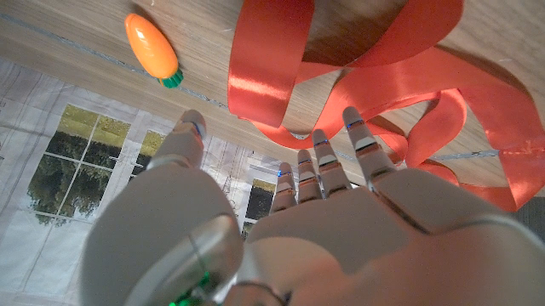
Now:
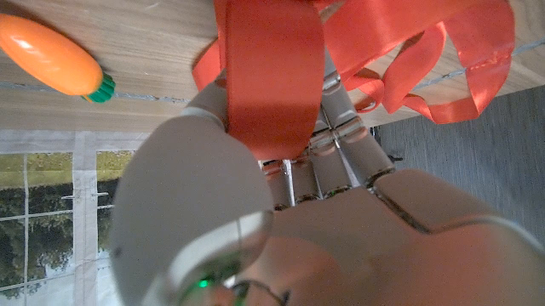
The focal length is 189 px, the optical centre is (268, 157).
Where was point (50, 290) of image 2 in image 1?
[70, 229]
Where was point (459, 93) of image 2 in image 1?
[495, 179]
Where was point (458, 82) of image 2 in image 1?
[492, 165]
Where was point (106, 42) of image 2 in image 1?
[189, 46]
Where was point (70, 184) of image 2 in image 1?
[119, 148]
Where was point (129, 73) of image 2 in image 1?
[195, 73]
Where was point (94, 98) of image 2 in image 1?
[166, 83]
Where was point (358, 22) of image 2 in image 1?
[378, 75]
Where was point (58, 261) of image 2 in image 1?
[86, 207]
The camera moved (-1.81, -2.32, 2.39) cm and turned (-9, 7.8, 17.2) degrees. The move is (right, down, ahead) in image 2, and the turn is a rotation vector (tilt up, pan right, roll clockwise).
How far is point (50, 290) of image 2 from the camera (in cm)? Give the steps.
In image 1: (70, 229)
Lens distortion: small, but non-square pixels can throw off triangulation
Depth by eye ≈ 41.0 cm
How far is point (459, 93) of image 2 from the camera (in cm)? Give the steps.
In image 1: (495, 179)
Lens distortion: small
Corrected for the turn = (495, 179) rotated by (9, -7.8, -17.2) degrees = (437, 92)
Disparity in x = 437 - 459 = -22 px
Pixels from centre = 437 - 268 = 169 px
Depth = (focal length · move right - pixels from centre · move ahead) / disparity = (189 · (-1.81) - 169 · 2.39) / (-22) = (-342.09 - 403.91) / (-22) = -746 / (-22) = 33.9 cm
